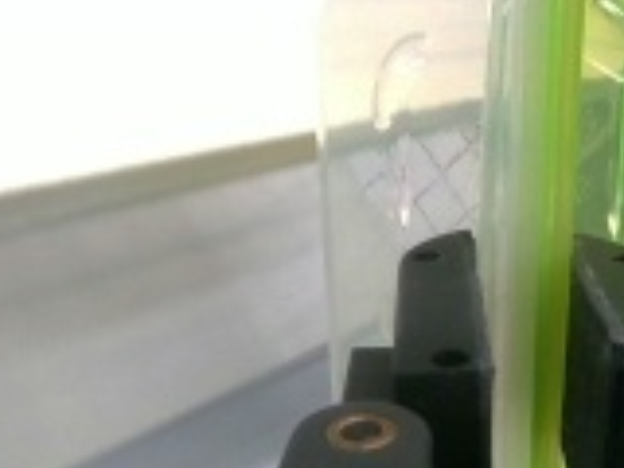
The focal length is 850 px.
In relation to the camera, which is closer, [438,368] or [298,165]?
[438,368]

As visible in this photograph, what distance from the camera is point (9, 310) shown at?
0.346 meters

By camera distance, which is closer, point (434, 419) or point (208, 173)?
point (434, 419)

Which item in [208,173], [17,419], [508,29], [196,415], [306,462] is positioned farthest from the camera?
[208,173]

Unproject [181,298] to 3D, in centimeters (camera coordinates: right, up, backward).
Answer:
(-5.5, -2.9, -38.6)

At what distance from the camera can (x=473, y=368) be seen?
8.0cm

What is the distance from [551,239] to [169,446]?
11.13 inches

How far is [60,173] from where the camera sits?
39.3 centimetres

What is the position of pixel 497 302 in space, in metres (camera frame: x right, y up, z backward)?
(0.023, -0.008, -0.103)

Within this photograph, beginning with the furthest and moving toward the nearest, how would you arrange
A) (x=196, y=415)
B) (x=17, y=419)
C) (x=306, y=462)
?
(x=196, y=415) > (x=17, y=419) > (x=306, y=462)

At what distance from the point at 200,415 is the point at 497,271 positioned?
28.4 centimetres

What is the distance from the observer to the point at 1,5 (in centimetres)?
41.7

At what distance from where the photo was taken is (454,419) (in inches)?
3.14

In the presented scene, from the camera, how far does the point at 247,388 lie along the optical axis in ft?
1.269

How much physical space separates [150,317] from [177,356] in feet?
0.066

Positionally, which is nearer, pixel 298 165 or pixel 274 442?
pixel 274 442

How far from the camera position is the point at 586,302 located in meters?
0.093

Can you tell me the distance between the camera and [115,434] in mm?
340

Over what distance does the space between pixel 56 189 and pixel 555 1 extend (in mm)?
322

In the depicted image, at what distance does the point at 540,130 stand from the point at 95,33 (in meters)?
0.375

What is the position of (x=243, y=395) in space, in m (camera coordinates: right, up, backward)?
(-0.029, -0.073, -0.384)

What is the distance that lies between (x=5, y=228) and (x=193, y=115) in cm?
12.2

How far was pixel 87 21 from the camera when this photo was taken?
1.437 ft
